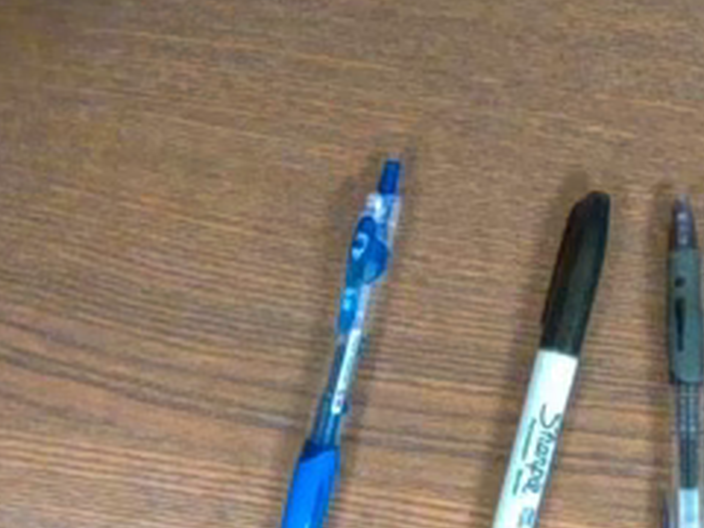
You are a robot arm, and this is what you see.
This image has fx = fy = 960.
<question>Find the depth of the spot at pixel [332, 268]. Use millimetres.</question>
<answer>Around 302 millimetres.</answer>
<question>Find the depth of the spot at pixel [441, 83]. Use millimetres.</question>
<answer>Around 305 millimetres.</answer>
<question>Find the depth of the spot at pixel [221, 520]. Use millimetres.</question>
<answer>Around 296 millimetres.</answer>
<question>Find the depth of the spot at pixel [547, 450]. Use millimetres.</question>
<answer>Around 273 millimetres.</answer>
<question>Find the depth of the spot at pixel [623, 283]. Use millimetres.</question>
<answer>Around 286 millimetres.</answer>
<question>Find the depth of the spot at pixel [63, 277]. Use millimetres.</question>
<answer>Around 316 millimetres.</answer>
